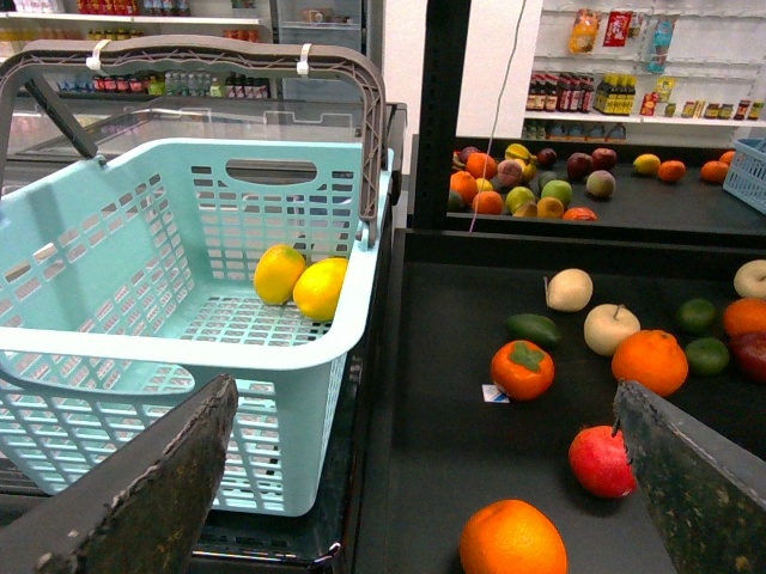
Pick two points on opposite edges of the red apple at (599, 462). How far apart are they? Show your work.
Physical span: about 7.7 cm
Edges: (590, 427), (609, 498)
Span in the image = sqrt((609 - 590)^2 + (498 - 427)^2) = 73 px
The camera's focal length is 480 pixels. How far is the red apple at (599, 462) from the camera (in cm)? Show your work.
Distance = focal length * physical span / span in the image = 480 * 7.7 / 73 = 50.6 cm
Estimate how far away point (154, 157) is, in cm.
51.5
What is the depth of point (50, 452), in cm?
30.8
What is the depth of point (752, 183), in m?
1.407
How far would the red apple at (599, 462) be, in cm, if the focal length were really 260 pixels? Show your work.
Distance = focal length * physical span / span in the image = 260 * 7.7 / 73 = 27.4 cm
